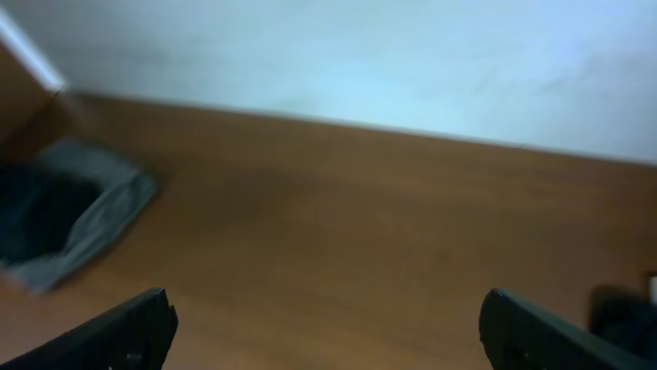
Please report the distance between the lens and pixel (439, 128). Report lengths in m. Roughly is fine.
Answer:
Roughly 0.66 meters
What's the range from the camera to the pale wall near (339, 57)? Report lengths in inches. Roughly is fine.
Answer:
Roughly 24 inches
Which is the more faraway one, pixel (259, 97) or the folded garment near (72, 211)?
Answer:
Pixel (259, 97)
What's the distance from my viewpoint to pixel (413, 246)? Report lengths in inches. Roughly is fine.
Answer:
Roughly 21 inches
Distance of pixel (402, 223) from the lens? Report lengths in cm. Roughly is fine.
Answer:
Roughly 56 centimeters
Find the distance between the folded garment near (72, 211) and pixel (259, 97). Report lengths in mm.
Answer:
Roughly 411 millimeters
